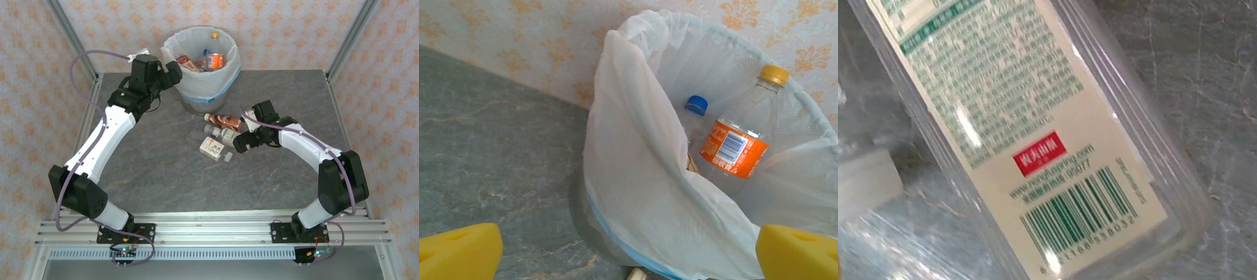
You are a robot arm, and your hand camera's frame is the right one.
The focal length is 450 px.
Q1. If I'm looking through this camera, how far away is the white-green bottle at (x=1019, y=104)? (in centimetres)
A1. 11.1

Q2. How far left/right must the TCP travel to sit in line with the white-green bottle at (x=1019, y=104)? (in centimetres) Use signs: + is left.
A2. +1.0

